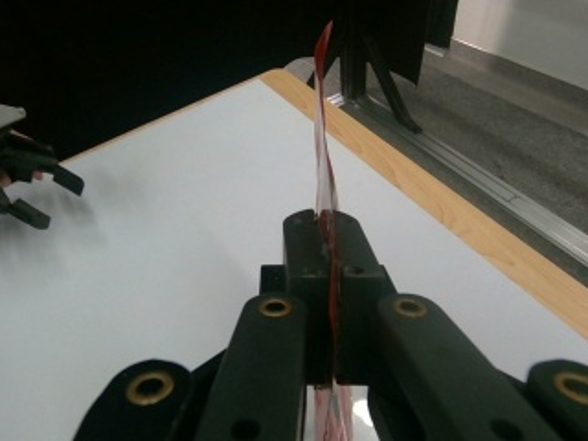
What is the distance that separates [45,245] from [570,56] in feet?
5.68

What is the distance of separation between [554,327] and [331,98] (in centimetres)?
151.1

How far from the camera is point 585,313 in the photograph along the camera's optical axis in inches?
14.76

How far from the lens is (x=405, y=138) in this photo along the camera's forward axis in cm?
151.8

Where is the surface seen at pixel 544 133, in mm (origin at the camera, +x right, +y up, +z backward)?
(902, 315, -1450)

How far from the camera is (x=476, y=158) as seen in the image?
1404 mm

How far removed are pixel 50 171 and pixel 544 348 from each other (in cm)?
56.4

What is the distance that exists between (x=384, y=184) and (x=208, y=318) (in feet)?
0.85

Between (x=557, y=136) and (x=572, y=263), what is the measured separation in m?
0.55

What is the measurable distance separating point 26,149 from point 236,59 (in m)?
0.99

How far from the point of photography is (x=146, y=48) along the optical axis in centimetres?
115.0

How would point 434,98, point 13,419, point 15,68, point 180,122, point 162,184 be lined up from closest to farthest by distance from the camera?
1. point 13,419
2. point 162,184
3. point 180,122
4. point 15,68
5. point 434,98

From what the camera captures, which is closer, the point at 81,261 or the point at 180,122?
the point at 81,261

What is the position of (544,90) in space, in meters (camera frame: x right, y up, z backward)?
(0.980, 0.507, -1.575)

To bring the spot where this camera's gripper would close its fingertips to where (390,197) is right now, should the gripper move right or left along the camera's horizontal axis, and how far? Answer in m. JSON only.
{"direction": "right", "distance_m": 0.108}

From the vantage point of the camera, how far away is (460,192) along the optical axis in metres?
1.31

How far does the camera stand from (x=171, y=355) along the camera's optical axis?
0.38 meters

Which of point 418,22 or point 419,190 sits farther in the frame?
point 418,22

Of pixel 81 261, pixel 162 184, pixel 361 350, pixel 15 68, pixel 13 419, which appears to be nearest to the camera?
pixel 361 350

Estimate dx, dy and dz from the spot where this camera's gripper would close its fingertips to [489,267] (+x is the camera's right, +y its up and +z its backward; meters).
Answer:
(0.189, -0.040, -0.290)

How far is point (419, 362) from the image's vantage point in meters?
0.06

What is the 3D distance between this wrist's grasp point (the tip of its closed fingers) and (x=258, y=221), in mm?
363

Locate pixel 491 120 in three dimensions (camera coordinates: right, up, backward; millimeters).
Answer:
(748, 380, -1526)

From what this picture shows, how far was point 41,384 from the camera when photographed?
0.37 metres

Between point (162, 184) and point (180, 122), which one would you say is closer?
point (162, 184)

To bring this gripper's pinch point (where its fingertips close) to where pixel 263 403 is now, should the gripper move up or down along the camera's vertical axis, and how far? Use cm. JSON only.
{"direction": "down", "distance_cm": 1.7}

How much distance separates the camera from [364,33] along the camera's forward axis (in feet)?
4.89
